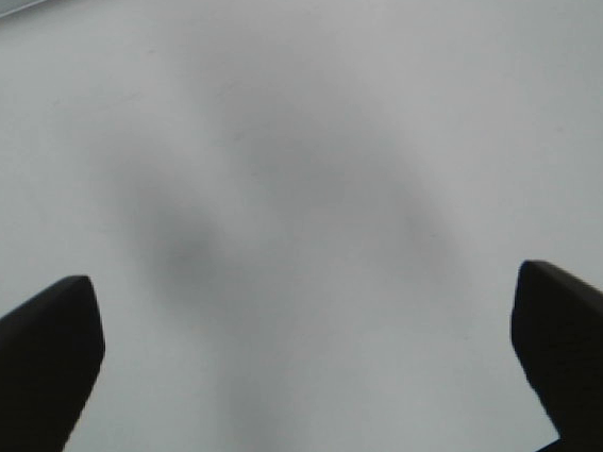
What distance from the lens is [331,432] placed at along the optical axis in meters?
0.290

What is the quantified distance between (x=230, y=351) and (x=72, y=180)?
0.123 metres

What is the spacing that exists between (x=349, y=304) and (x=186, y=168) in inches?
4.57

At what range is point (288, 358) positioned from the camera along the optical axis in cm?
28.8

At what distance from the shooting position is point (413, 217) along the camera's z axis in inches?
11.67

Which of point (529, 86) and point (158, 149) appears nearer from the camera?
point (158, 149)

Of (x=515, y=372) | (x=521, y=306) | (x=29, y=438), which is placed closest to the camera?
(x=29, y=438)

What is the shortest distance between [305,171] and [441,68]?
3.94 inches

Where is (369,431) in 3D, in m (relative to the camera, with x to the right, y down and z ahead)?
(0.037, 0.111, 0.292)

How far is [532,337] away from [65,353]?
97mm

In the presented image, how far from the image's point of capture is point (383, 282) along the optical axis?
294 mm

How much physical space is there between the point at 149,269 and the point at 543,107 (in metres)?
0.243

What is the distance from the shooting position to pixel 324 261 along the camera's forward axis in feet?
0.955

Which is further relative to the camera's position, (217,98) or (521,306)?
(217,98)

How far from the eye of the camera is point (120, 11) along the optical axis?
0.282 m

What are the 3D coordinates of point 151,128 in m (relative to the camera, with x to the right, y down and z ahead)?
(-0.081, -0.053, 0.283)

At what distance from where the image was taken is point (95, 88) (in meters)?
0.280

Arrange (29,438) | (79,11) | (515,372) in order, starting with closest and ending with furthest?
(29,438) → (79,11) → (515,372)

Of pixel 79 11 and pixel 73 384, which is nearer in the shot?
pixel 73 384

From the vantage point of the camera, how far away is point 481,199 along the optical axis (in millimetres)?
301

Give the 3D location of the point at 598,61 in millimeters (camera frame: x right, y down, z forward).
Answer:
(177, -99, 310)

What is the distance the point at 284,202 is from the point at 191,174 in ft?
0.172

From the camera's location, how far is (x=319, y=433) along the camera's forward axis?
0.289 metres
